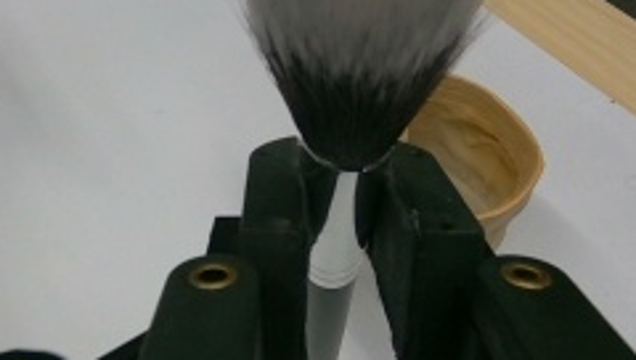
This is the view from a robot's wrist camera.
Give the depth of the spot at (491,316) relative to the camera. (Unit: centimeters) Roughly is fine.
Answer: around 7 cm
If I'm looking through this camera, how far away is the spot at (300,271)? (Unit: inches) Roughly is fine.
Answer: around 3 in
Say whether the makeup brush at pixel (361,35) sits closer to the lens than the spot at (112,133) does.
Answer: yes
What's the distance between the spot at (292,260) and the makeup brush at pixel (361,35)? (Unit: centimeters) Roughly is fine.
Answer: around 3 cm
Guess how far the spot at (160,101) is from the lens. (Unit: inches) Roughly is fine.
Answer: around 13 in
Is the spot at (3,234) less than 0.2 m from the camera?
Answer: no
